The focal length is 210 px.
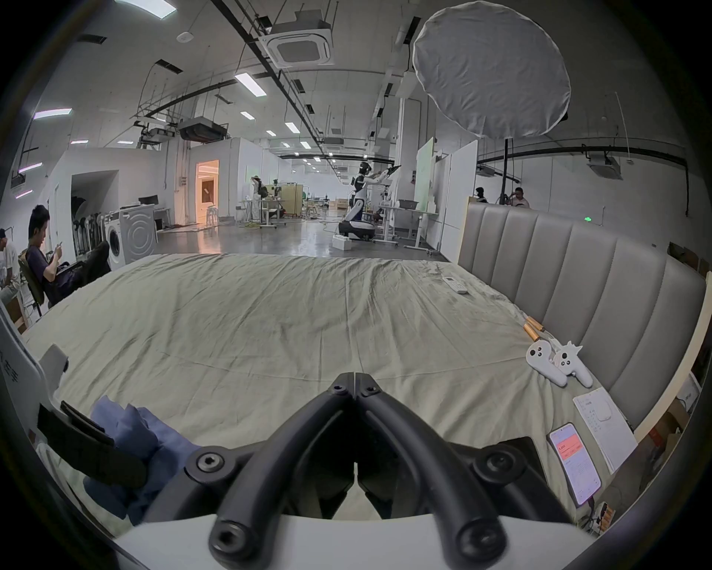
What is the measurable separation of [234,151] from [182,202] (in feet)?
8.21

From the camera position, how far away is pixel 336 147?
6.58m

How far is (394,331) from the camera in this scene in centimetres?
47.4

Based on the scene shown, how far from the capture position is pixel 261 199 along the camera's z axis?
17.681 feet

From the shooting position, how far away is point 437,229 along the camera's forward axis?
3530 mm

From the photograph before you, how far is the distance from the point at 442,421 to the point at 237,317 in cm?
48.6

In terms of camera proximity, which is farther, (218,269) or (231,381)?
(218,269)

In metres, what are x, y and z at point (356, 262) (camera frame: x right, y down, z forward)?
(0.001, -0.104, 0.954)

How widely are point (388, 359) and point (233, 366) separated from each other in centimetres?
28.9

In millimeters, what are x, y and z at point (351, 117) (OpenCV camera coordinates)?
(-168, -6109, 6066)

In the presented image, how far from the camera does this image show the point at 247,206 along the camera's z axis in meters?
5.63

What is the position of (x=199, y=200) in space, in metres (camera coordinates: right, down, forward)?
(-5.392, -2.921, 5.530)

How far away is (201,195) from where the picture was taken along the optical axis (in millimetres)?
5563

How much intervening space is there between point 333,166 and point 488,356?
293.05 inches

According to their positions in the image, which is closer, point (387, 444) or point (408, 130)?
point (387, 444)

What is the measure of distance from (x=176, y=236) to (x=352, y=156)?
6.12 m

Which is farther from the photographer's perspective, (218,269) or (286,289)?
(218,269)

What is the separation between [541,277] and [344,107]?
8.14m

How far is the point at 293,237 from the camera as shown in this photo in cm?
411.9

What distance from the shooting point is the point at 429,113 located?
14.868 feet

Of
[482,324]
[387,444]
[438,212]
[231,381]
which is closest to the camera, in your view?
[387,444]

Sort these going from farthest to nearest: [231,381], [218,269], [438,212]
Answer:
1. [438,212]
2. [218,269]
3. [231,381]

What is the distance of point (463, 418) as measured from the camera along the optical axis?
10.10 inches
